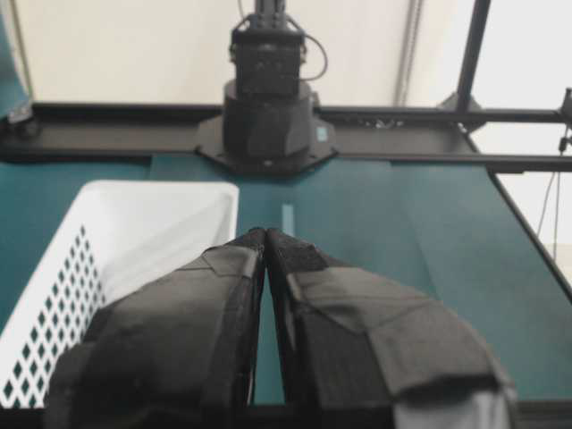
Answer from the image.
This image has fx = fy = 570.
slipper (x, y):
Not in view
greater camera distance (the basket seen at (135,240), pixel (449,222)):
pixel (449,222)
